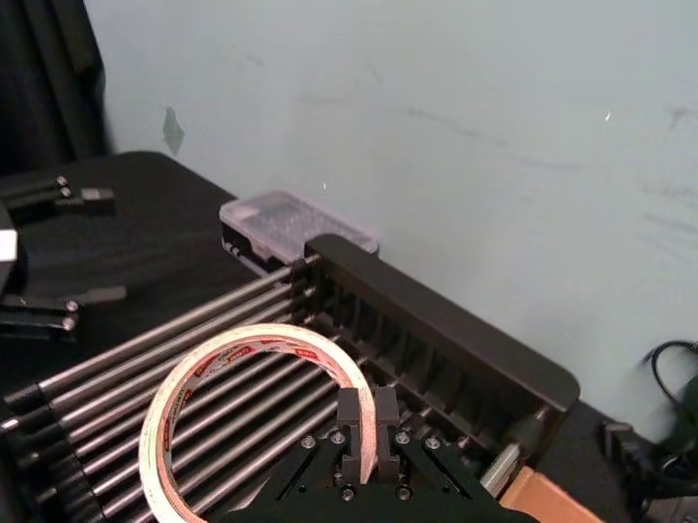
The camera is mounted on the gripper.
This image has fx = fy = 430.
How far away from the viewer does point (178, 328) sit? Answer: 10.8 inches from the camera.
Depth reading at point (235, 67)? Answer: Close to 19.8 inches.
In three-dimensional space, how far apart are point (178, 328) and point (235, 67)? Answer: About 14.1 inches.
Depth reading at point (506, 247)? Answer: That's 13.2 inches.
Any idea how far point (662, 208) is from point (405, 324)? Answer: Estimated: 6.6 inches.
